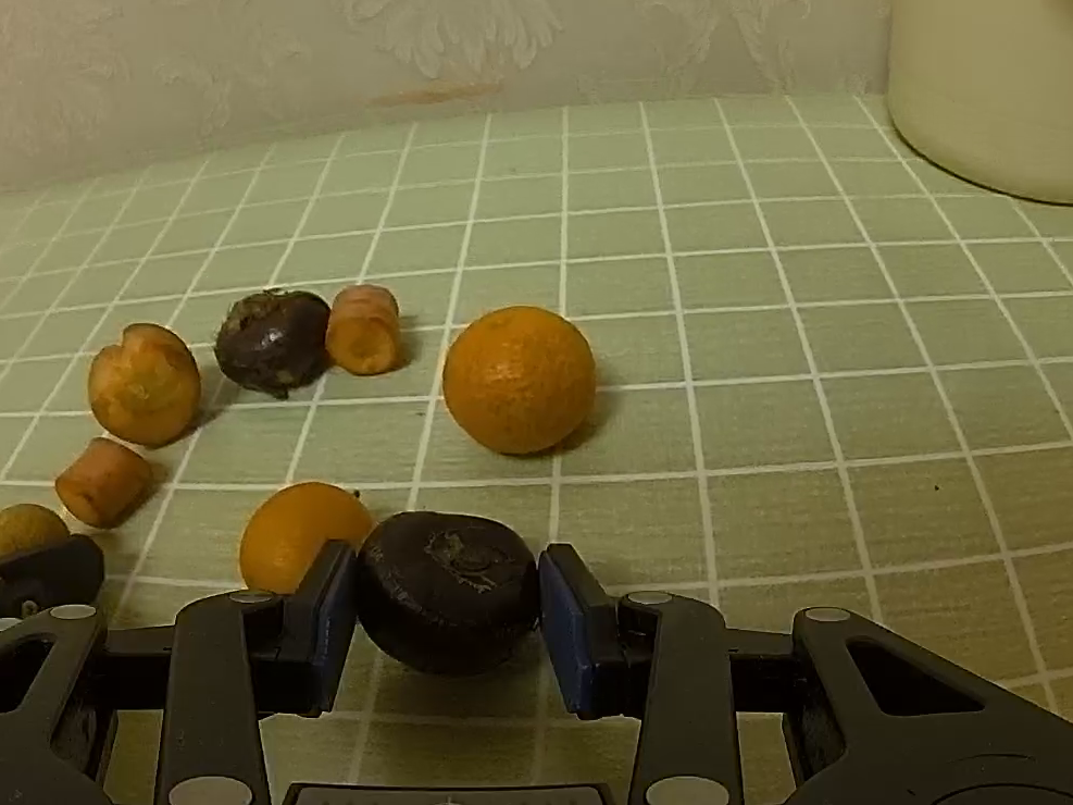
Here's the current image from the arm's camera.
### Adding atmospheric haze in post, where far objects fade toward gray, which of the orange fruit located at column 519, row 373 or the dark round fruit located at column 447, row 590 would fade more toward gray? Return JSON.
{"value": "the orange fruit"}

### In the OpenGL convention, where the camera looks down the negative z axis, which object has a z value nearer to zero, the orange fruit located at column 519, row 373 or the dark round fruit located at column 447, row 590? Return JSON.
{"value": "the dark round fruit"}

